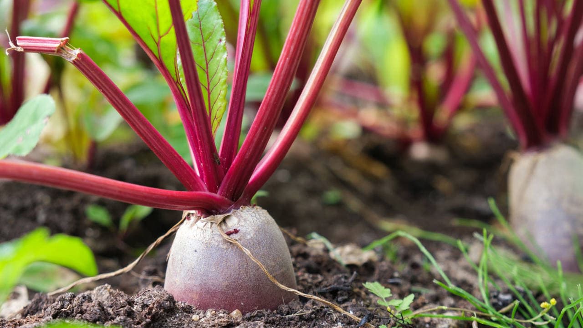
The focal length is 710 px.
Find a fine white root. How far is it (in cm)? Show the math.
Position in the image: (284, 286)
Edge pixels: (217, 227), (373, 327)
Apparent span = sqrt((373 - 217)**2 + (327 - 227)**2) = 185 px
Physical span ~ 9.5 cm
Distance from the camera = focal length * physical span / apparent span = 710 * 9.5 / 185 = 36.5 cm
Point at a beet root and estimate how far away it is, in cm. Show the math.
Position in the image: (229, 265)
Edge pixels: (168, 265), (291, 261)
Apparent span = sqrt((291 - 168)**2 + (265 - 261)**2) = 123 px
Physical span ~ 6.4 cm
Distance from the camera = focal length * physical span / apparent span = 710 * 6.4 / 123 = 36.9 cm
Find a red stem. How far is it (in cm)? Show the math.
Position in the image: (116, 103)
Edge pixels: (18, 37), (204, 186)
Apparent span = sqrt((204 - 18)**2 + (186 - 37)**2) = 238 px
Physical span ~ 11.8 cm
Distance from the camera = focal length * physical span / apparent span = 710 * 11.8 / 238 = 35.2 cm
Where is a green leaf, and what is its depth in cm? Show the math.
Position in the image: (47, 276)
Edge pixels: (20, 277), (79, 276)
Apparent span = sqrt((79 - 20)**2 + (277 - 276)**2) = 59 px
Physical span ~ 4.1 cm
Distance from the camera = focal length * physical span / apparent span = 710 * 4.1 / 59 = 49.3 cm
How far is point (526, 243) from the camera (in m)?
0.574
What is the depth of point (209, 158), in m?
0.372
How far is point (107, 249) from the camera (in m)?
0.576
